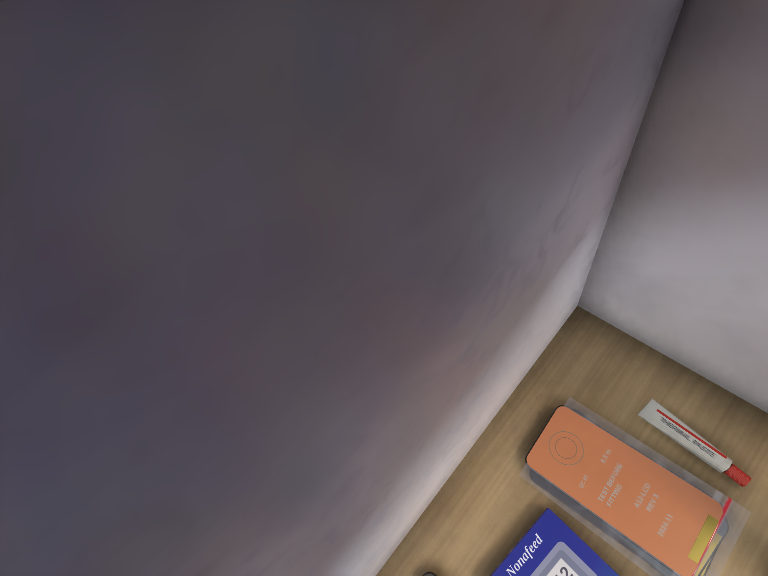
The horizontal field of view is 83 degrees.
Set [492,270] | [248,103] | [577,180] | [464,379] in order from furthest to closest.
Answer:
1. [464,379]
2. [577,180]
3. [492,270]
4. [248,103]

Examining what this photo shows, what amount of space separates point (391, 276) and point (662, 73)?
0.724ft

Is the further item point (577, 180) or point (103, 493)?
point (577, 180)

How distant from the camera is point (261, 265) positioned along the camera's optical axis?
0.294ft

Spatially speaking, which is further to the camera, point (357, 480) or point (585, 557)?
point (585, 557)

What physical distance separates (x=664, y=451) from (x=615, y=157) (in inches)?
12.67

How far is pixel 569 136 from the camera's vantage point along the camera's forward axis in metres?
0.188

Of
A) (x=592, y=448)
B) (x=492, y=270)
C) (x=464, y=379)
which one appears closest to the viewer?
(x=492, y=270)

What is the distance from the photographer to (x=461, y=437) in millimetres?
390

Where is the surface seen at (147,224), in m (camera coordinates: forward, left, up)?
(0.067, 0.036, 0.010)

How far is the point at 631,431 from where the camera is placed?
445mm

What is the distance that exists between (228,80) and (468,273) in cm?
13.5

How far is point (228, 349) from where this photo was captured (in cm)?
9.6

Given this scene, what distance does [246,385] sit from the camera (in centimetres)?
10.7

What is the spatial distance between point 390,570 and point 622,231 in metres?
0.396

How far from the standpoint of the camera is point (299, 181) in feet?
0.280

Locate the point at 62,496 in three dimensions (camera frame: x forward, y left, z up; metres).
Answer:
(0.082, 0.061, -0.040)

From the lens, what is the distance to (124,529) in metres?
0.101

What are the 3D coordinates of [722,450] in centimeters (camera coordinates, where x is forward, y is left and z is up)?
(42.0, -32.8, -15.8)

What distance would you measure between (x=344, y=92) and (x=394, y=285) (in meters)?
0.068

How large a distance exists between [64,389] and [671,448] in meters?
0.514

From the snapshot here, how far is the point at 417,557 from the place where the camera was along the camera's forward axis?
0.441 metres

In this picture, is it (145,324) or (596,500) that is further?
(596,500)
